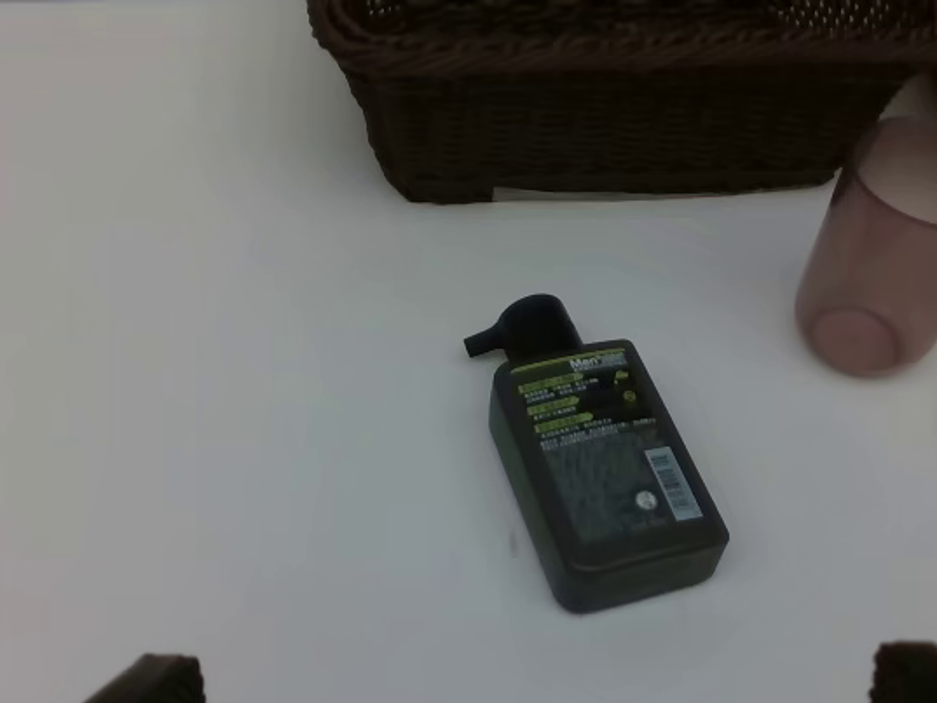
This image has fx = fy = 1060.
The vertical direction in the picture that takes the cup to the dark basket seen at (636, 122) is up.
Measured against the dark green flask, the cup falls to the right in the image.
The dark basket seen at (636, 122), when compared with the cup in the photo, sits on the left.
For the dark basket seen at (636, 122) versus the dark green flask in the camera frame, the vertical direction is up.
